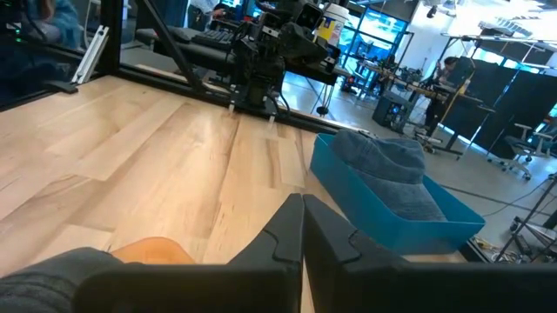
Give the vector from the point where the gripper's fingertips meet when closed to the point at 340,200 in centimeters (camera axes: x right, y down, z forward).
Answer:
(9.1, 5.1, 34.6)

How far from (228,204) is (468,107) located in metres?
5.10

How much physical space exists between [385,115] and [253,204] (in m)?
4.81

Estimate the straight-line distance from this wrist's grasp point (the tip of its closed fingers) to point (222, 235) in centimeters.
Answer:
23.7

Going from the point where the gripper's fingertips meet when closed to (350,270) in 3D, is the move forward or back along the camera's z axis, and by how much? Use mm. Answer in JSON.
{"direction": "back", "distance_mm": 52}

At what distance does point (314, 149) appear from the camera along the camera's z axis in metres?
0.54

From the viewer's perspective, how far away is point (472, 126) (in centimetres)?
444.4

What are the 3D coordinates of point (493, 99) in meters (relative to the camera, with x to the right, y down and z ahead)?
(3.316, -0.899, 4.285)

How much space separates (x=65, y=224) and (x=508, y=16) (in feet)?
18.44

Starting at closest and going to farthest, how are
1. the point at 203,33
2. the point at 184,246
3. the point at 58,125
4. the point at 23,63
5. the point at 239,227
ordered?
the point at 184,246 < the point at 239,227 < the point at 58,125 < the point at 23,63 < the point at 203,33

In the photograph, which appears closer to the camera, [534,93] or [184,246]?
[184,246]

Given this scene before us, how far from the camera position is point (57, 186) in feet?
1.02

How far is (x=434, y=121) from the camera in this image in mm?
4514

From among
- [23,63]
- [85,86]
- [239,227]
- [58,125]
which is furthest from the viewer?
[23,63]

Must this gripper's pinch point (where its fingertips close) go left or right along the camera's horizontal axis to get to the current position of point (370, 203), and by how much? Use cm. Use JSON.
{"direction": "right", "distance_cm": 11.8}

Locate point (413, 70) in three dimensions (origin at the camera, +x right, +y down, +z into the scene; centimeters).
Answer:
(223.8, -143.3, 459.6)

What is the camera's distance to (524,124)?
4211mm

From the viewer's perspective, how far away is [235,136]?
0.58 meters

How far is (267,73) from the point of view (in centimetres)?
69.7

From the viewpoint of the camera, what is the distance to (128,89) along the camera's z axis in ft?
2.08

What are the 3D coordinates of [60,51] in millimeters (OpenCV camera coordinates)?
(-519, -254, 664)

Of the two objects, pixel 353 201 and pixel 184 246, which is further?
pixel 353 201

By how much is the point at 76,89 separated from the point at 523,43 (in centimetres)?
550.6

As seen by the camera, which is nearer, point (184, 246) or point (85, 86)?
point (184, 246)

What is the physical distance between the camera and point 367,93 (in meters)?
4.88

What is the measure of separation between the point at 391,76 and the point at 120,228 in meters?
5.00

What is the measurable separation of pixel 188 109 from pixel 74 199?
1.213 feet
